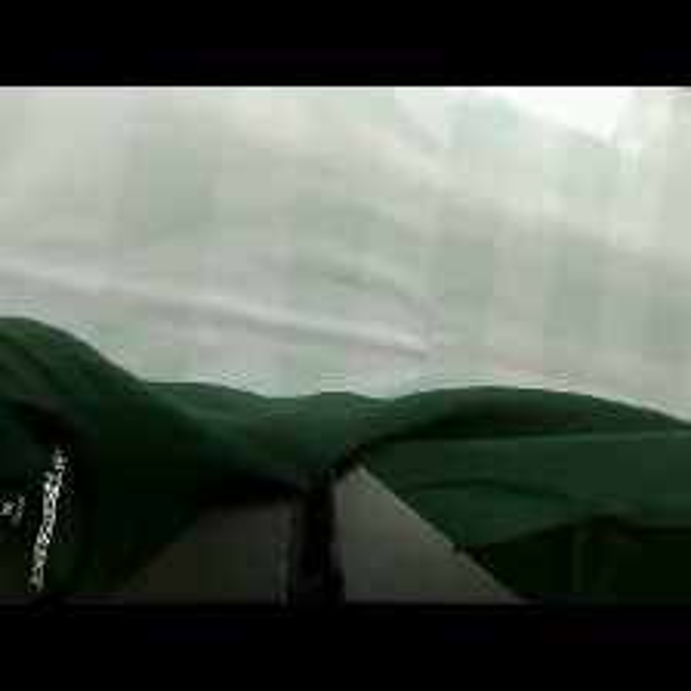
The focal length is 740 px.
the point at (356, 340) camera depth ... 0.351m
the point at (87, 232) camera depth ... 0.297m
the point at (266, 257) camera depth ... 0.332m
